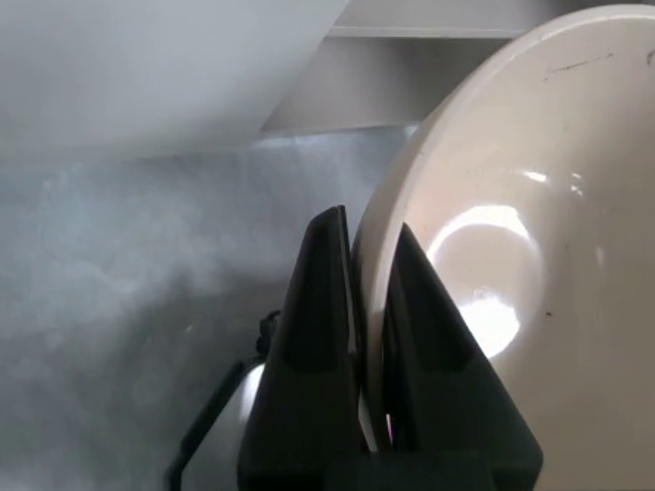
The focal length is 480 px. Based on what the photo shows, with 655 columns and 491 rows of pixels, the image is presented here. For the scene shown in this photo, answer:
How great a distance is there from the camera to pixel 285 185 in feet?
2.928

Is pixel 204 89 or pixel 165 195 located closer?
pixel 204 89

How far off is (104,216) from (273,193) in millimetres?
288

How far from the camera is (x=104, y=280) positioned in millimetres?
741

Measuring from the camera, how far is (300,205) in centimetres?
89.9

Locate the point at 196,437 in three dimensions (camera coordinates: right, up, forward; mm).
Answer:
(-158, -232, 577)

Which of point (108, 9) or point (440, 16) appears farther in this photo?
point (440, 16)

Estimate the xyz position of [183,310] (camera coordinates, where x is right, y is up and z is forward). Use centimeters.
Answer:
(-23.6, -10.6, 78.5)

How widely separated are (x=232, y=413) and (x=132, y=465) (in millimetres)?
273

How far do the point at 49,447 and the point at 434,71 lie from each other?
2.916ft

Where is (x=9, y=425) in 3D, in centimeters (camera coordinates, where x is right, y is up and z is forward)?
(-45.2, -25.6, 67.0)

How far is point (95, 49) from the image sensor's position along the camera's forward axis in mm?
400

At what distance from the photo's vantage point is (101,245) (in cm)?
74.5

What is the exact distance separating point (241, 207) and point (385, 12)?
44.9 cm

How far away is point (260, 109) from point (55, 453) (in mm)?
573

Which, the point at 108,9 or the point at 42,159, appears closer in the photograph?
the point at 108,9

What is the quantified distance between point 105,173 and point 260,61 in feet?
1.322

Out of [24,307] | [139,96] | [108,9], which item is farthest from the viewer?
[24,307]

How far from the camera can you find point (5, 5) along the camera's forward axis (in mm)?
323

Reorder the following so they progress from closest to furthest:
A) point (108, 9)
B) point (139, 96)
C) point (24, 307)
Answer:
point (108, 9) → point (139, 96) → point (24, 307)

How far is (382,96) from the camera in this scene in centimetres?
85.7

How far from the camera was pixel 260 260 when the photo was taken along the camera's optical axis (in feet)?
2.790

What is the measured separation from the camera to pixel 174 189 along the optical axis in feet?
2.639
